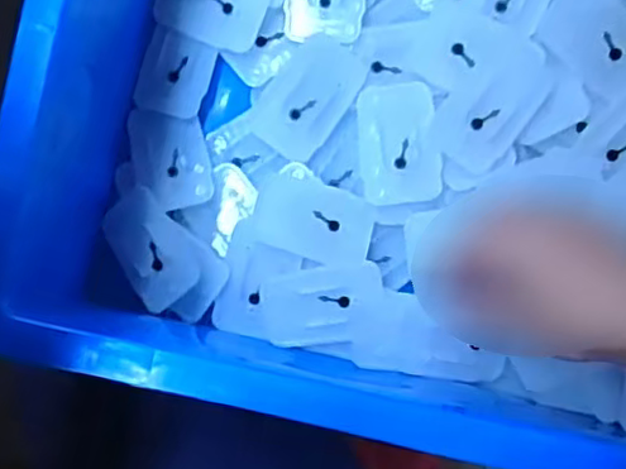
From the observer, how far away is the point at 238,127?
1.585ft

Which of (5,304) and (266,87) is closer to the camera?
(5,304)

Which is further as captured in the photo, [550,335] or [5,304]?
[550,335]

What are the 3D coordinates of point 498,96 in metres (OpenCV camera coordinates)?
(0.104, -0.077, 0.465)

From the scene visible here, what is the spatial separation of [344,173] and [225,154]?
72mm

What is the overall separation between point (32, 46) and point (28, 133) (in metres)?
0.039

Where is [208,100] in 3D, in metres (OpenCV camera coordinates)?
(-0.063, -0.080, 0.486)

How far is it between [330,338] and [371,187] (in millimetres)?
91

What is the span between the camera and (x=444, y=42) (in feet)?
1.546

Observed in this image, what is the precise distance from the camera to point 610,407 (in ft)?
1.507

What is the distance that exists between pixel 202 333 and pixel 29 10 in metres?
0.205

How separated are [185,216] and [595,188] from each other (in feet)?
0.772

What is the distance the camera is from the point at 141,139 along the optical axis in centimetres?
48.3

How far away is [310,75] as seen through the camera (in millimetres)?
480

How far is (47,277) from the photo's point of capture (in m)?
0.407

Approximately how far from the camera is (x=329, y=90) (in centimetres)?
48.0

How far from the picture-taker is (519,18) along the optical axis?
0.464 metres

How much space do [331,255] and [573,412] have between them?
165 millimetres

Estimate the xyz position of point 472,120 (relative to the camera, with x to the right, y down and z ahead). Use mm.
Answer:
(89, -64, 466)

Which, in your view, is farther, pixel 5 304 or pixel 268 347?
pixel 268 347

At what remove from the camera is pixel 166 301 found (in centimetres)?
46.7
